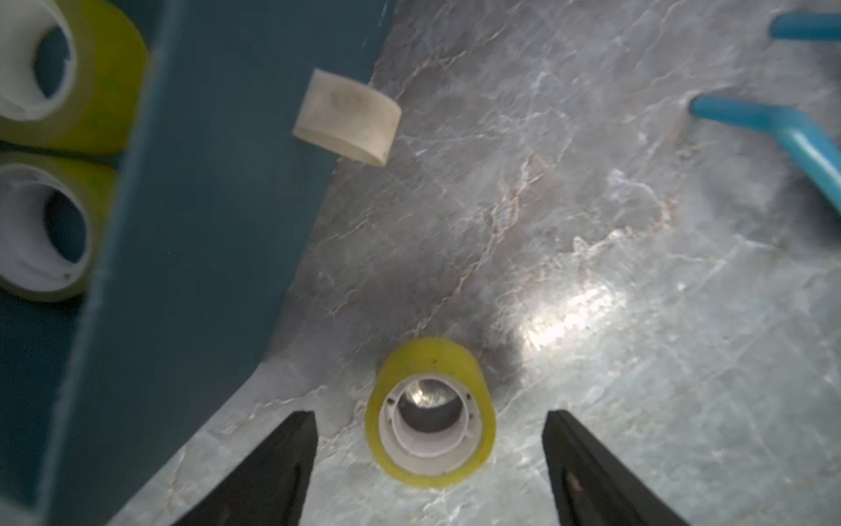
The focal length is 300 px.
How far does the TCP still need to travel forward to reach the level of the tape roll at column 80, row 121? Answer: 36 mm
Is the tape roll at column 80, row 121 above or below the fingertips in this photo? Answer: Above
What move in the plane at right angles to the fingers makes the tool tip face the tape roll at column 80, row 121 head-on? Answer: Left by 106 mm, up by 82 mm
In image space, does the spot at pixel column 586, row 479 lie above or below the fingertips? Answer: Below
